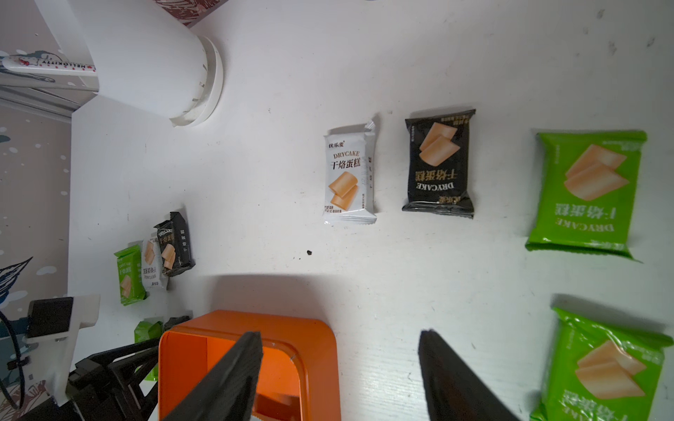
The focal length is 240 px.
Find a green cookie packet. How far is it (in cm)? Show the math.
Location: (132, 291)
Endpoints: (127, 248), (134, 302)
Size in pixels = √((134 − 127)² + (302 − 248)²) = 54 px
Real size ≈ 8.0 cm
Depth = focal length × real size ÷ size in pixels = 240 × 8.0 ÷ 54 = 35.6 cm
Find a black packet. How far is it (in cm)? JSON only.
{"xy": [438, 183], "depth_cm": 18.6}
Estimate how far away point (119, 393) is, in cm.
22.9
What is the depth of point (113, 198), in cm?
42.4
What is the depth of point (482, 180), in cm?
18.6
